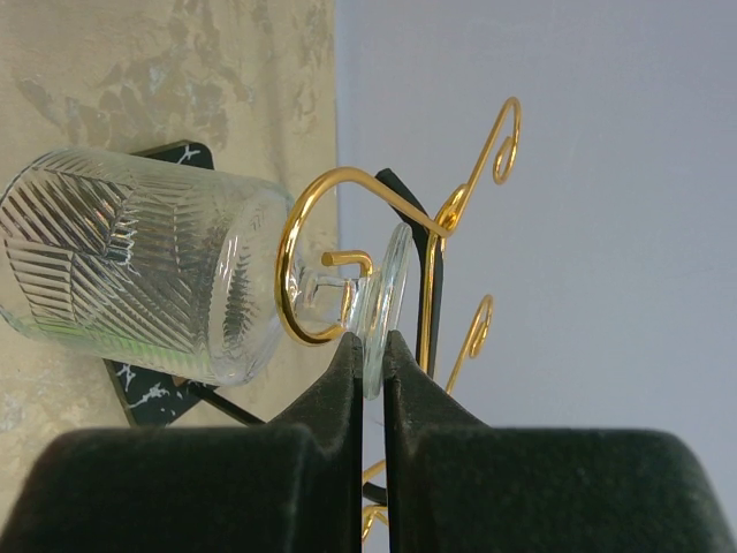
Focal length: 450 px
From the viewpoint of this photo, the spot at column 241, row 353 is 131 millimeters away.
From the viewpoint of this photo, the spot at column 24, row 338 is 336 millimeters away.
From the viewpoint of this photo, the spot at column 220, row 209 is 122 millimeters away.
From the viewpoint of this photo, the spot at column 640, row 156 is 444 millimeters away.
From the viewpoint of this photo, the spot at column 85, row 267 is 120 millimeters away.
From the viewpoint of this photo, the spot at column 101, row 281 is 120 millimeters away.
